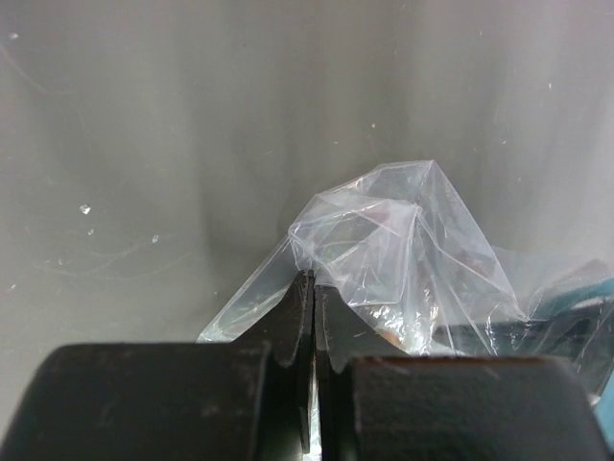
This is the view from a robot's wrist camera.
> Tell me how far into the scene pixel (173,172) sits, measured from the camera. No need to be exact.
116 mm
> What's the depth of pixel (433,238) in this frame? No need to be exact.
181 mm
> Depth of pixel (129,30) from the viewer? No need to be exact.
98 mm
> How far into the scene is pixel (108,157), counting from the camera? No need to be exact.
106 mm
